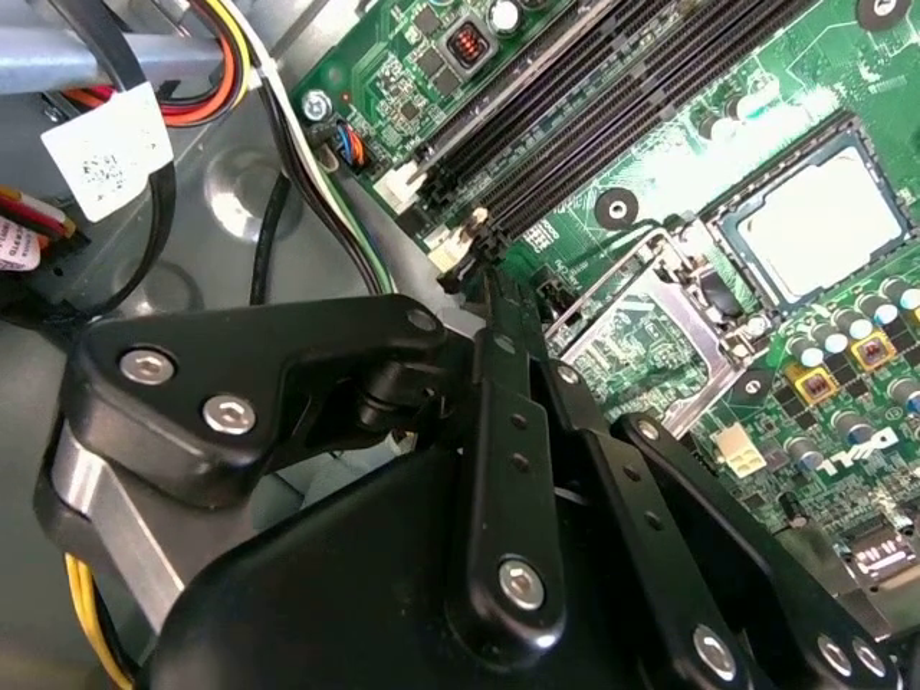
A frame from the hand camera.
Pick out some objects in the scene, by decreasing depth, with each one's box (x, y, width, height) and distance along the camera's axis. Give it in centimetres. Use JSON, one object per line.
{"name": "cylindrical capacitor", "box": [778, 492, 30, 37], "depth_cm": 20.1}
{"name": "cylindrical capacitor", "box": [785, 437, 40, 35], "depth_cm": 18.8}
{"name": "cylindrical capacitor", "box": [832, 411, 42, 35], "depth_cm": 18.3}
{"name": "cylindrical capacitor", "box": [887, 378, 33, 36], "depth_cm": 17.8}
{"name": "black cable", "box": [250, 172, 42, 134], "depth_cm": 17.0}
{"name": "cylindrical capacitor", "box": [789, 336, 35, 32], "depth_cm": 16.9}
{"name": "cylindrical capacitor", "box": [834, 309, 40, 32], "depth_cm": 16.6}
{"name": "cylindrical capacitor", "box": [811, 323, 37, 31], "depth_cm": 16.5}
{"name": "cylindrical capacitor", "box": [881, 277, 39, 33], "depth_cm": 16.3}
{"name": "cylindrical capacitor", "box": [857, 295, 41, 31], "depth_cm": 16.2}
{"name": "black cable", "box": [260, 89, 125, 206], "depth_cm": 14.6}
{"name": "black RAM slot", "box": [483, 0, 331, 240], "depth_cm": 14.5}
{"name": "black RAM slot", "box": [431, 0, 242, 187], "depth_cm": 13.5}
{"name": "black cable", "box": [92, 581, 47, 103], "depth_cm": 13.4}
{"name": "yellow wire", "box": [65, 555, 67, 135], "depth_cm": 12.3}
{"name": "black cable", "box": [46, 0, 129, 325], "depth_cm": 8.3}
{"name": "silver metal bar", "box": [0, 27, 221, 68], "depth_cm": 7.5}
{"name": "silver metal bar", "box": [52, 426, 202, 206], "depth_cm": 6.6}

